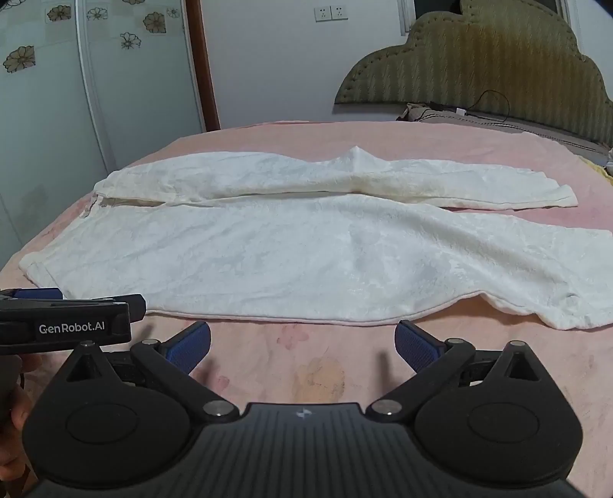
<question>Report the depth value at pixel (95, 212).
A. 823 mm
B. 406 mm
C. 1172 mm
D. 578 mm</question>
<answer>B</answer>
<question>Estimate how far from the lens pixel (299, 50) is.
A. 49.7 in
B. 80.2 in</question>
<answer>A</answer>
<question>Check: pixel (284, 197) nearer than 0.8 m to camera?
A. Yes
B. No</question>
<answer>A</answer>
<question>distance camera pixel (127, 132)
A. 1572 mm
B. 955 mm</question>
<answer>B</answer>
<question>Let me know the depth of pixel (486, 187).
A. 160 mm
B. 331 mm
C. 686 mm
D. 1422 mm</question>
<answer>B</answer>
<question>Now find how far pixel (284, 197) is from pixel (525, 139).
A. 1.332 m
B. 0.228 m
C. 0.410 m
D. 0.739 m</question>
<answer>D</answer>
